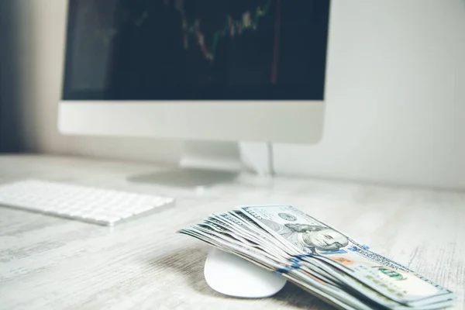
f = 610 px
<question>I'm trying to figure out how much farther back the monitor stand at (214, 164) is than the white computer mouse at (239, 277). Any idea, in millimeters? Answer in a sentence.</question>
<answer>Behind the white computer mouse at (239, 277), at a greater camera distance, sits the monitor stand at (214, 164), by 534 millimeters.</answer>
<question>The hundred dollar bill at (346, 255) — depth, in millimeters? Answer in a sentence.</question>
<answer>The distance between the lens and the hundred dollar bill at (346, 255) is 456 millimeters.</answer>
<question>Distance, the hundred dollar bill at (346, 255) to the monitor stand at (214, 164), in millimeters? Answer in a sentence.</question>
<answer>The real-world distance between the hundred dollar bill at (346, 255) and the monitor stand at (214, 164) is approximately 533 millimeters.</answer>
